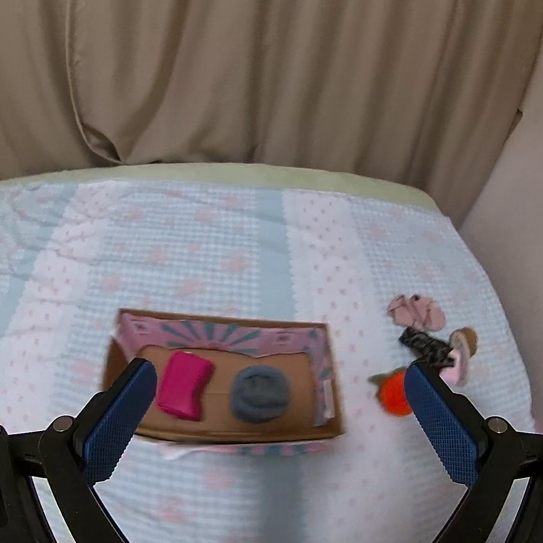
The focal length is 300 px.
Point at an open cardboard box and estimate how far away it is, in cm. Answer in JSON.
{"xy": [327, 364], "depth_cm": 41.0}
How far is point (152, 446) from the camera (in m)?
0.365
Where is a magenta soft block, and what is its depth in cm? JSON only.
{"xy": [184, 385], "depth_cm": 39.6}
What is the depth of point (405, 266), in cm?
67.1
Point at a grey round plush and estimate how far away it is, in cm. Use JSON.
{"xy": [261, 393], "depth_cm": 38.1}
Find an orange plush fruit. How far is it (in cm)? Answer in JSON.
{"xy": [395, 393], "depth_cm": 42.1}
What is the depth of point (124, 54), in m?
0.512
